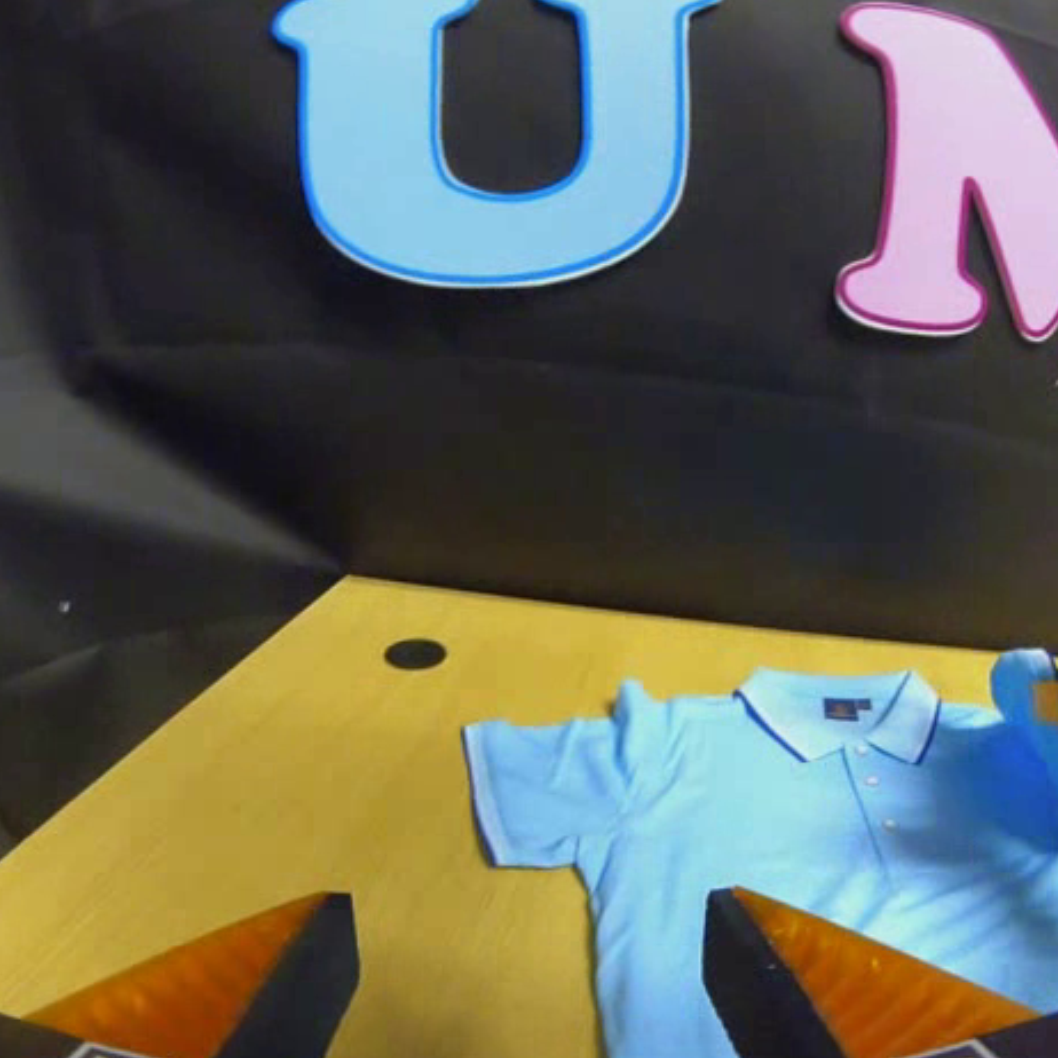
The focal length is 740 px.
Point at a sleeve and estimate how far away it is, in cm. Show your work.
Pixel: (548, 782)
Edge pixels: (471, 795), (629, 792)
Size in the image = √((629 - 471)² + (795 - 792)²) = 158 px
Physical size ≈ 10.2 cm
Distance from the camera = focal length × physical size / size in the image = 740 × 10.2 / 158 = 47.8 cm
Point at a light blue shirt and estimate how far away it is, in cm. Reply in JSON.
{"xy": [834, 793], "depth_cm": 45.8}
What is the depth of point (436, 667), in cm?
60.4
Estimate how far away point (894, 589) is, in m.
0.612
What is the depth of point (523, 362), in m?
0.542
